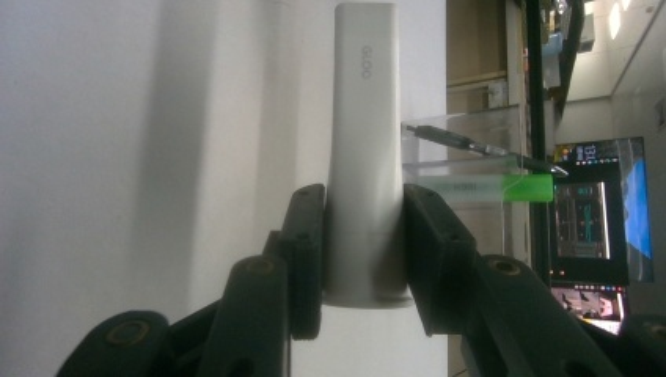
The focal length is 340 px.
The additional distance from the camera to the point at column 644, row 117, beyond the white rectangular bar at column 362, row 148, is 298.1 centimeters.
Compared with the point at column 129, row 84, the point at column 332, row 84 is farther from the lens by 10.9 centimeters.
The distance from the camera to the point at column 118, row 244 is 10.1 centimeters.
